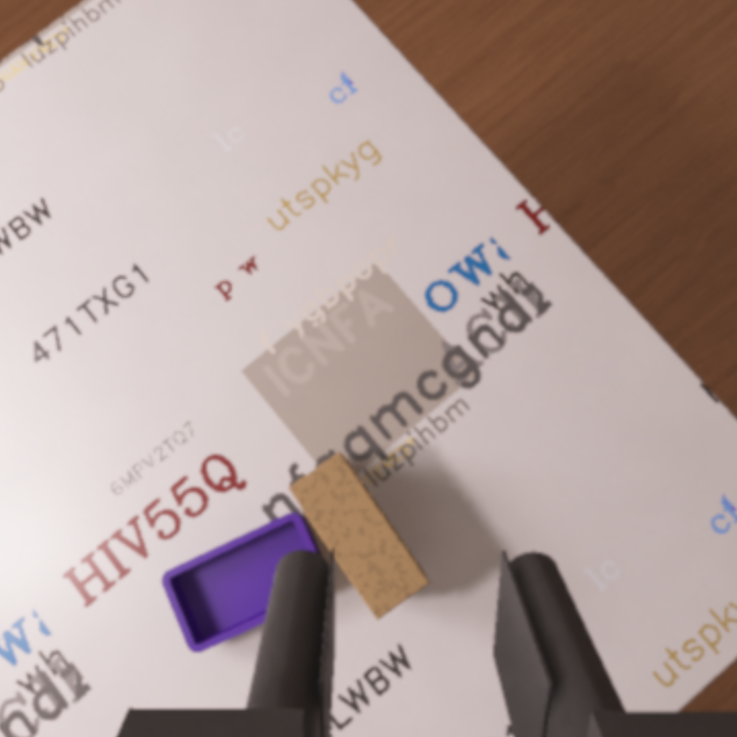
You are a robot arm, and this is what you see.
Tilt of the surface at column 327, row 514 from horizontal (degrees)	0
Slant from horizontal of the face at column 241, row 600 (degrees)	0
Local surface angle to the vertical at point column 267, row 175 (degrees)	90
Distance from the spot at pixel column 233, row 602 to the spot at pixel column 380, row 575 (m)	0.10
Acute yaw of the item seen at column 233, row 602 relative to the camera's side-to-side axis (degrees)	25
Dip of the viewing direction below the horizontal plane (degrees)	80
